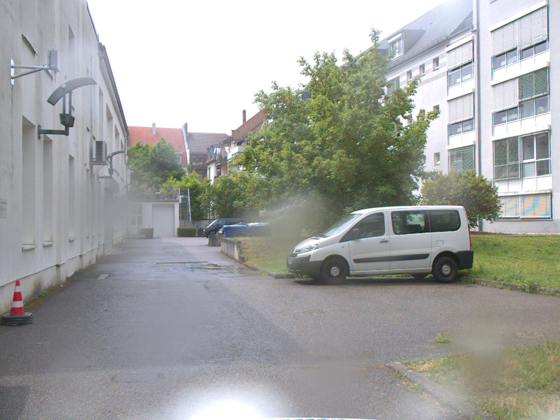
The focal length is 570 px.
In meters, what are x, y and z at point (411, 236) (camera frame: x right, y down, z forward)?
(3.39, 0.66, 14.78)

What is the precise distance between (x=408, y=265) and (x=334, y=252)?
1987 millimetres

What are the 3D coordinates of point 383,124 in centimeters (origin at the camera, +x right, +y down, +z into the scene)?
(399, -314, 2205)

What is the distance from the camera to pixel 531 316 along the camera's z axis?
28.0ft

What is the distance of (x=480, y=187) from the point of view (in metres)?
29.4

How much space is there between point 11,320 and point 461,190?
24.5 metres

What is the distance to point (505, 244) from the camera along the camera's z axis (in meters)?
21.6

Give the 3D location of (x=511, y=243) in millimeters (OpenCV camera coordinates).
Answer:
(9102, 1245, 22616)

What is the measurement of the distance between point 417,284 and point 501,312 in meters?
5.03

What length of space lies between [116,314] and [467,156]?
109 feet

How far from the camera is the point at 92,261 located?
2143 cm

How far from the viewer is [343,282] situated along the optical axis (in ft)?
46.8

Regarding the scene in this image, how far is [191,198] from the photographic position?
249 feet

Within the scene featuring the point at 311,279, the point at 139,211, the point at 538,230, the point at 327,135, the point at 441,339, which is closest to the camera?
the point at 441,339

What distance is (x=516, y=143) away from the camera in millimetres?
31745

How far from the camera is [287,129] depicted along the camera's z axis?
2847 cm

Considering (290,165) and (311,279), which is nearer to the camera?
(311,279)

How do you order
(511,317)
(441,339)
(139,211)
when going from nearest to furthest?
(441,339), (511,317), (139,211)

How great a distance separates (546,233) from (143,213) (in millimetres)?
46940

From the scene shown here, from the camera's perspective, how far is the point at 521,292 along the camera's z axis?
11656 millimetres

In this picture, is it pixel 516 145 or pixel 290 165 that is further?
pixel 516 145

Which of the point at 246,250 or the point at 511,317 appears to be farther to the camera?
the point at 246,250

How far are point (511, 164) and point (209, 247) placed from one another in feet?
57.2
